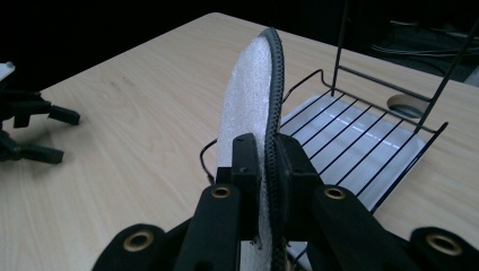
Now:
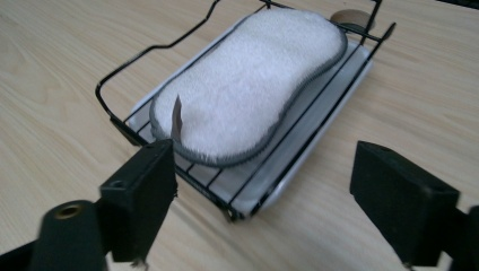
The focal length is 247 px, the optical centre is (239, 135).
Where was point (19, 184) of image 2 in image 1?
[130, 212]
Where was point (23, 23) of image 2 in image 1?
[138, 84]
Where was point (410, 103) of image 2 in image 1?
[465, 191]
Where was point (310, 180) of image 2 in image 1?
hidden
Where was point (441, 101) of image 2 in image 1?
out of view
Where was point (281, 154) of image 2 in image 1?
hidden
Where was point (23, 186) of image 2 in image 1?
[132, 215]
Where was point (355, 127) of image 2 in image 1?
[408, 206]
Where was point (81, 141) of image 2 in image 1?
[176, 185]
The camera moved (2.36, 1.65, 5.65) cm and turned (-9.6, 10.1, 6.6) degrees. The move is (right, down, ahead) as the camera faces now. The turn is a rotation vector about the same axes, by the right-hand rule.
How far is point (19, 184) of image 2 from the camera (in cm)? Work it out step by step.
Same point in image 1: (130, 212)
Lens distortion: small
Corrected for the turn = (130, 212) rotated by (9.6, -10.1, -6.6) degrees = (87, 189)
Shift in x = 87 - 19 = 68 px
Pixels from centre = 87 - 239 = -152 px
Depth = (focal length * move right - pixels from centre * move ahead) / shift = (247 * 2.36 - (-152) * 5.65) / 68 = (582.92 - (-858.8)) / 68 = 1441.72 / 68 = 21.2 cm
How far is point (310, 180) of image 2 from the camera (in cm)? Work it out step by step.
Same point in image 1: hidden, so can't triangulate
Depth by eye ≈ 18.1 cm
